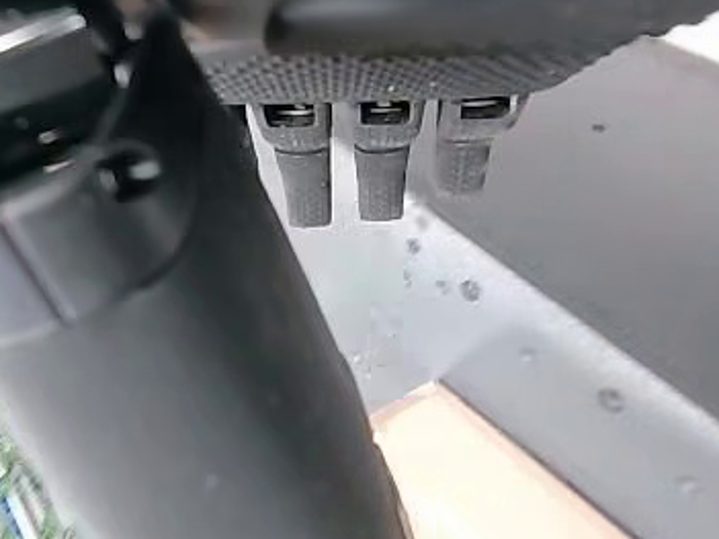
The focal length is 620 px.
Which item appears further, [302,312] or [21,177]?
[302,312]

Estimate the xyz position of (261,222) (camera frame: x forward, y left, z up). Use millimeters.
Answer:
(65, 11, 5)

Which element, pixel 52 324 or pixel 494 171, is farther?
pixel 494 171

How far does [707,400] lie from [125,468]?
320 millimetres

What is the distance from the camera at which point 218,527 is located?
0.067 m

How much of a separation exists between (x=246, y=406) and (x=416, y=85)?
4.7 cm

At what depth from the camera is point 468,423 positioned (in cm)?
40.2

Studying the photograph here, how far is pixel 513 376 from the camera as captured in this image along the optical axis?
0.362m

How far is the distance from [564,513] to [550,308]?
120 millimetres

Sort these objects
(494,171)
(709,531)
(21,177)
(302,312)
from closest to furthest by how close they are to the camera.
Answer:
1. (21,177)
2. (302,312)
3. (709,531)
4. (494,171)

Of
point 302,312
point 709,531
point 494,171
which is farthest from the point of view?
point 494,171

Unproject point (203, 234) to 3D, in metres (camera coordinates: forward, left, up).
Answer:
(0.057, 0.015, 0.003)

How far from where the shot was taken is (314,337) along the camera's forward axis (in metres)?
0.072

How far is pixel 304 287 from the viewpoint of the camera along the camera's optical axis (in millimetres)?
73

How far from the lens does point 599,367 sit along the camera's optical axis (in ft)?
1.060

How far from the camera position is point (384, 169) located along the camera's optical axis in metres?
0.186

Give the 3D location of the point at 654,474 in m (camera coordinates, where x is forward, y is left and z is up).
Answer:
(0.316, -0.143, -0.101)

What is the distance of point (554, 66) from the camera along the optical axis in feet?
0.244

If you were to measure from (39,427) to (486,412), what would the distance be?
355 mm

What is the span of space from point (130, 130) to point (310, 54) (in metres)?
0.021

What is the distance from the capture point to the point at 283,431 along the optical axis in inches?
2.62

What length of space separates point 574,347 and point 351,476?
0.909 feet

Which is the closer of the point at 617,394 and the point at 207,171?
the point at 207,171
